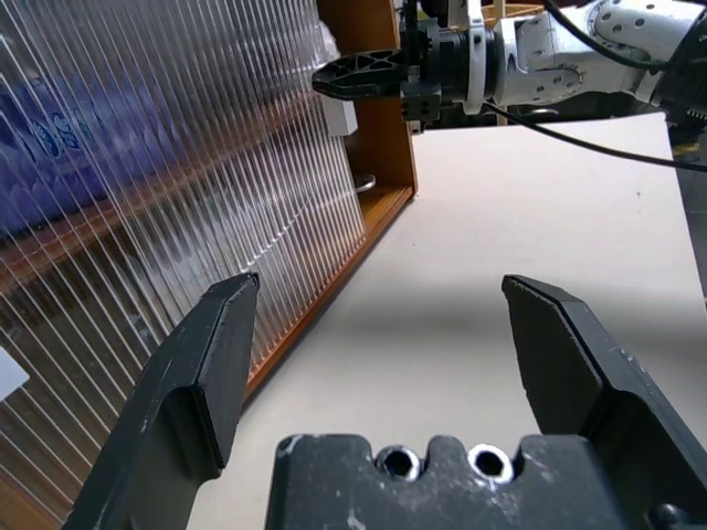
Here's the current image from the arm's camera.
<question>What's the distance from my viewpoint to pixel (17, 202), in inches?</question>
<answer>Maybe 7 inches.</answer>
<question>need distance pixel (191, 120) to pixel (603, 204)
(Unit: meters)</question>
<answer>Best guess: 0.40 meters.</answer>
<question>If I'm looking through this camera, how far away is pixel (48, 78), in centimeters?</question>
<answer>Close to 19 centimeters.</answer>
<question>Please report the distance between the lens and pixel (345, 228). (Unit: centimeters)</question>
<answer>It's 39 centimeters away.</answer>
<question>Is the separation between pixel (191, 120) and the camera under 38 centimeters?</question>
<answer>Yes</answer>
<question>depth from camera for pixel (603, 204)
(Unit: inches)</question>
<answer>I'd say 17 inches.</answer>
